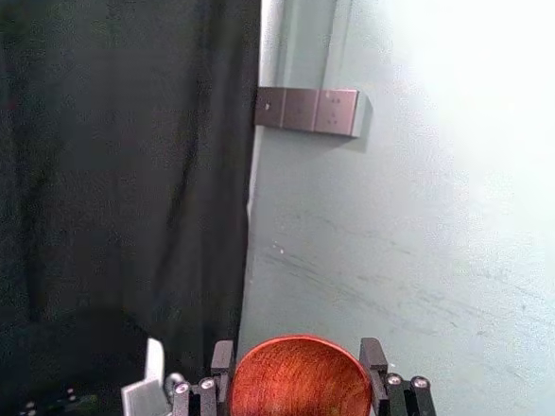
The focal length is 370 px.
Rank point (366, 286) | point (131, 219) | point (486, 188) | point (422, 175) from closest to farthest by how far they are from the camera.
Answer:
1. point (486, 188)
2. point (422, 175)
3. point (366, 286)
4. point (131, 219)

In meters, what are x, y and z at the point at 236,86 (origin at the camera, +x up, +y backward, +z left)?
(0.281, -0.865, 0.094)

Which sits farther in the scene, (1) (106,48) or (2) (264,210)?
(2) (264,210)

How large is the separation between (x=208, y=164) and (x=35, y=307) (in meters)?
0.48

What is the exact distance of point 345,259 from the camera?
796 millimetres

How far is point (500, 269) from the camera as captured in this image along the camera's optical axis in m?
0.61

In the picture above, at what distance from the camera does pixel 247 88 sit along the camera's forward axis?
2.855ft

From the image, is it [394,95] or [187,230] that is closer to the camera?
[394,95]

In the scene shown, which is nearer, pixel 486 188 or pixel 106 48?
pixel 486 188

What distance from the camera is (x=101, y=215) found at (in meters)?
0.79

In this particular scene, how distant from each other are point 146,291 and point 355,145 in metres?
0.60

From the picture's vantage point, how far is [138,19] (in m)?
0.72

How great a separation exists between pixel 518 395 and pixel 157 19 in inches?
37.10

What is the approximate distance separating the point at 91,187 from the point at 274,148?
1.365 feet

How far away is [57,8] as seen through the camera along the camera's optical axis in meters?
0.64

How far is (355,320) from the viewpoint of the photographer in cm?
79.0

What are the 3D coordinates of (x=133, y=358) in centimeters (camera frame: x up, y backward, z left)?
(-29.3, -70.8, 27.9)

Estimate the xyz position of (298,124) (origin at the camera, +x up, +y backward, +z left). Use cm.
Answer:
(18.0, -80.6, -4.4)

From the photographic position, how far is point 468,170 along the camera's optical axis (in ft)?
2.07

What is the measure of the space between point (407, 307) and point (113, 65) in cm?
73.6

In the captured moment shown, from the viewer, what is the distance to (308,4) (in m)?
0.81

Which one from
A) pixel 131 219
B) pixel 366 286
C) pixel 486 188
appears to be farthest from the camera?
pixel 131 219

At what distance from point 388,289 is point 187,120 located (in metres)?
0.56
